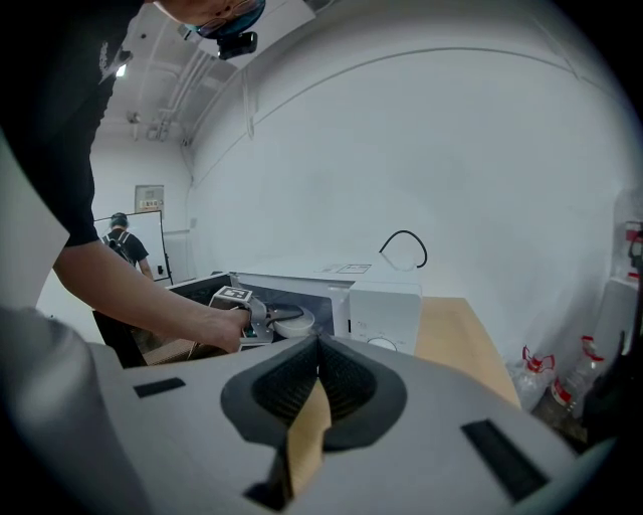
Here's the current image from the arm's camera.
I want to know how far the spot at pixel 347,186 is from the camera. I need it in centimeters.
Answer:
70.2 centimeters
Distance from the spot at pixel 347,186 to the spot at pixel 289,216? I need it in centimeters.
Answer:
39.4 centimeters
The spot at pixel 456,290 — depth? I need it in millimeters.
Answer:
533 millimeters
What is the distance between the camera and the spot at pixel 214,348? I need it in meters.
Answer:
0.312 meters
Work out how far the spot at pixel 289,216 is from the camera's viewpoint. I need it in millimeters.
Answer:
907 millimeters
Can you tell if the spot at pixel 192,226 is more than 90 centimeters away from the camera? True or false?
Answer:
true
